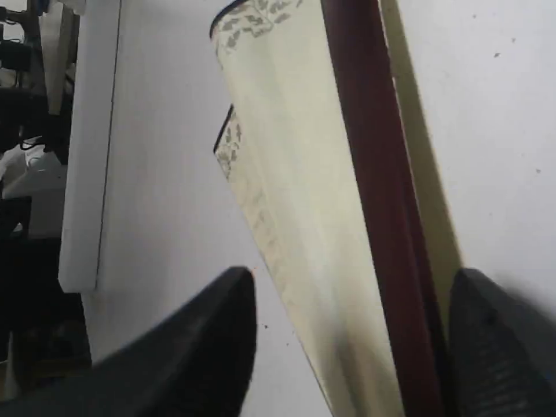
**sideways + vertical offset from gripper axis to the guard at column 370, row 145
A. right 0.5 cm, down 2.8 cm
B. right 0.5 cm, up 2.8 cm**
B

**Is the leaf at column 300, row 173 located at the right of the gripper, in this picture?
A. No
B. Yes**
A

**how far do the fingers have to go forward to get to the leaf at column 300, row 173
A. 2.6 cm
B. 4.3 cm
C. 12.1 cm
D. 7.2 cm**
D

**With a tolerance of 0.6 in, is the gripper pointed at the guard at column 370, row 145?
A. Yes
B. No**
B

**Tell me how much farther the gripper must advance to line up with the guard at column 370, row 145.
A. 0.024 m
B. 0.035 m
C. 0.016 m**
B

